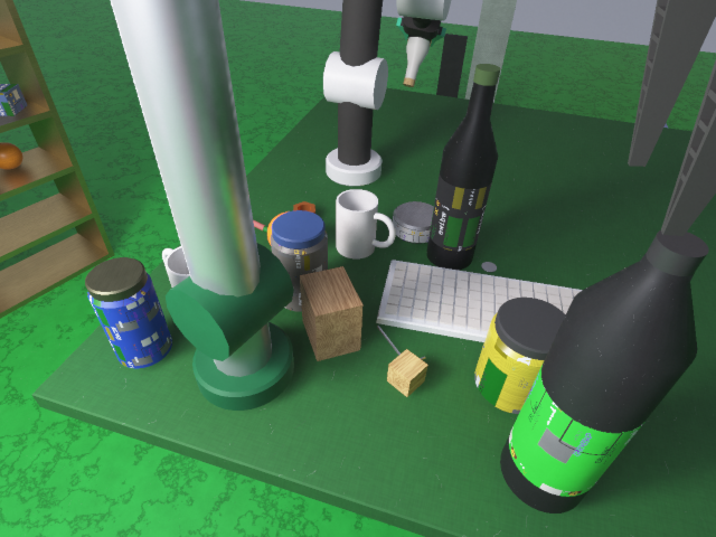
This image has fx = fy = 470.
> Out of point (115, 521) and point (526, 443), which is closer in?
point (526, 443)
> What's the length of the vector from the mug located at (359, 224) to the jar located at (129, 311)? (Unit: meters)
0.344
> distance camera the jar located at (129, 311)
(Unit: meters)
0.520
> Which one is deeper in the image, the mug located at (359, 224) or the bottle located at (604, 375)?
mug
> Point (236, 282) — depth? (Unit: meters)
0.452
